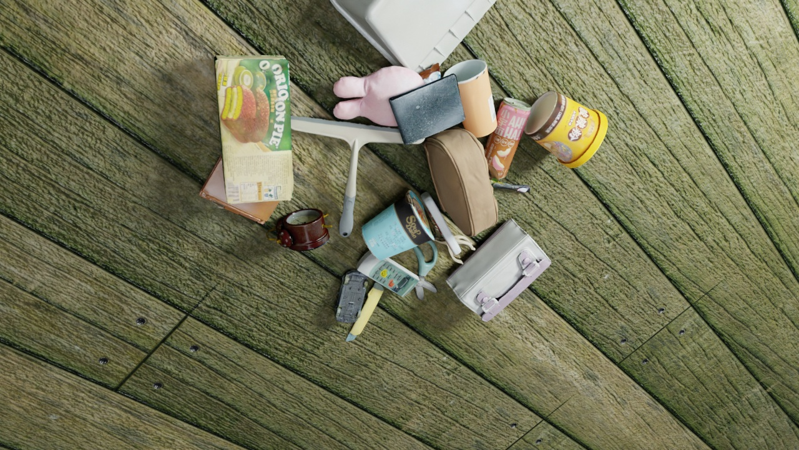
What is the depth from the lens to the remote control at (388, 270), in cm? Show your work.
Edges: (362, 257), (413, 289)
Real size parallel to the image plane ~ 12.5 cm
Size in pixels = sqrt((413 - 362)**2 + (289 - 257)**2) = 60 px
Focal length ~ 570 px
Depth = focal length * real size / size in pixels = 570 * 12.5 / 60 = 118.8 cm
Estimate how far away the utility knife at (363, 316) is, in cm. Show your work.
Edges: (379, 284), (351, 341)
Real size parallel to the image plane ~ 13.8 cm
Size in pixels = sqrt((379 - 351)**2 + (341 - 284)**2) = 64 px
Depth = focal length * real size / size in pixels = 570 * 13.8 / 64 = 122.9 cm
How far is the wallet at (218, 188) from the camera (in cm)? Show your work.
Edges: (209, 175), (272, 213)
Real size parallel to the image plane ~ 13.3 cm
Size in pixels = sqrt((272 - 209)**2 + (213 - 175)**2) = 74 px
Depth = focal length * real size / size in pixels = 570 * 13.3 / 74 = 102.4 cm
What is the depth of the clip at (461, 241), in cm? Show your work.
Edges: (438, 237), (462, 263)
Real size parallel to the image plane ~ 7.4 cm
Size in pixels = sqrt((462 - 438)**2 + (263 - 237)**2) = 35 px
Depth = focal length * real size / size in pixels = 570 * 7.4 / 35 = 120.5 cm
